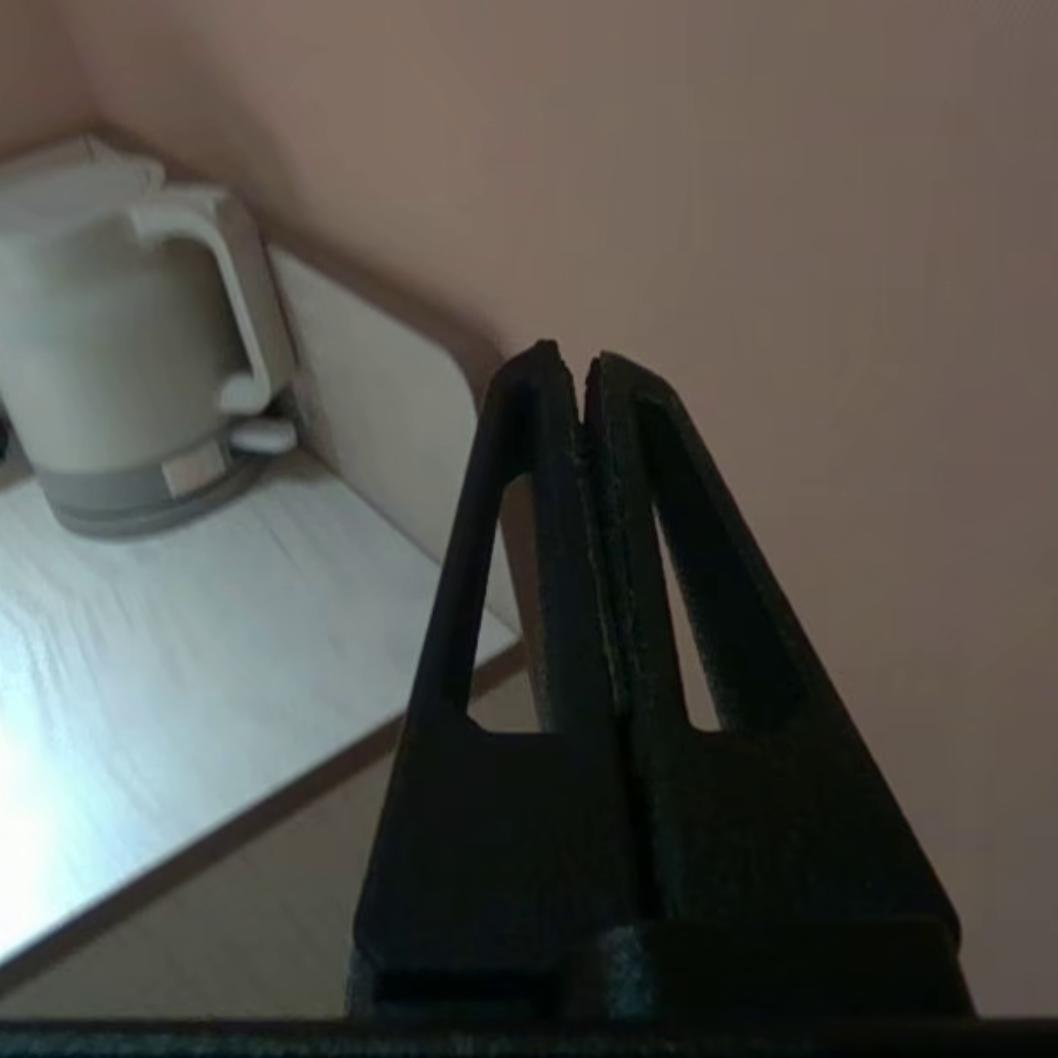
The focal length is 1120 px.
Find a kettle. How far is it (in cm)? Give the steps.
Position in the image: (136, 348)
Edge pixels: (80, 165), (186, 518)
Span in pixels = √((186 − 80)² + (518 − 165)²) = 369 px
True span ≈ 20.6 cm
Distance from the camera = focal length × true span ÷ span in pixels = 1120 × 20.6 ÷ 369 = 62.5 cm
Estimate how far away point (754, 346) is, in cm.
34.4
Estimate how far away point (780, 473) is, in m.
0.36
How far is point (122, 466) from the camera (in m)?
0.63
